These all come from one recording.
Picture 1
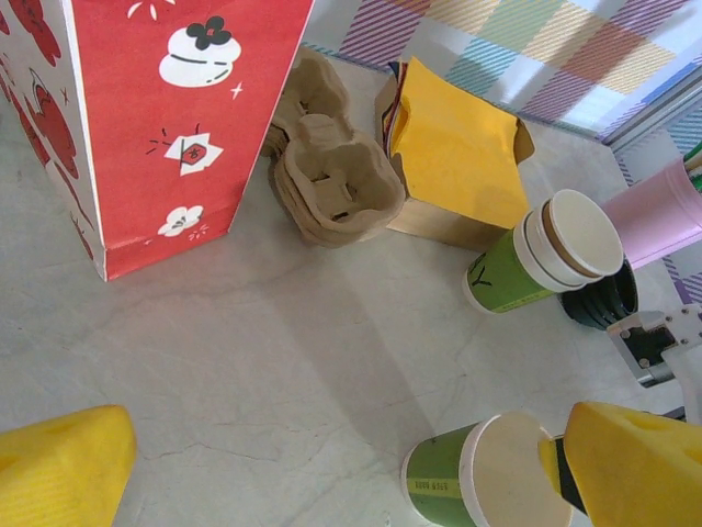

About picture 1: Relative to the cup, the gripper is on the left.
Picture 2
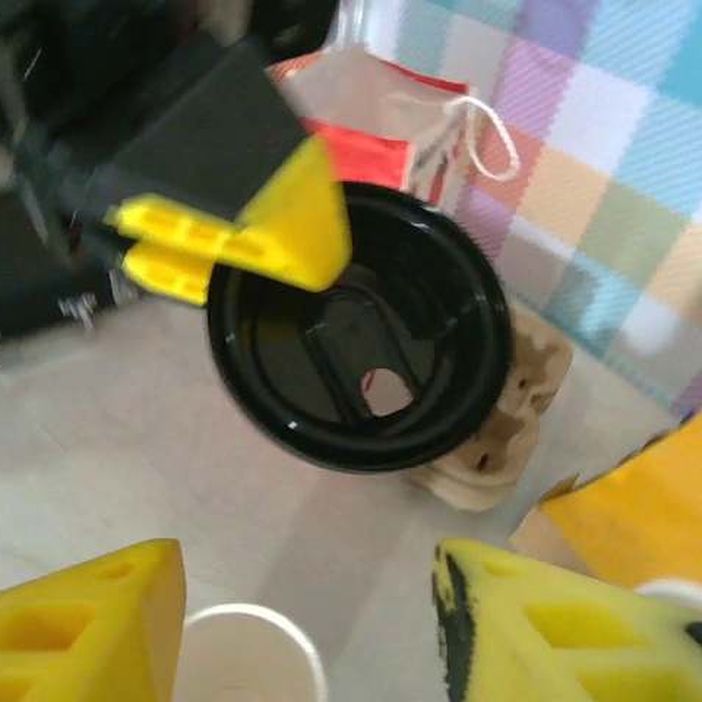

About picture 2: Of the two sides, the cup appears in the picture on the left.
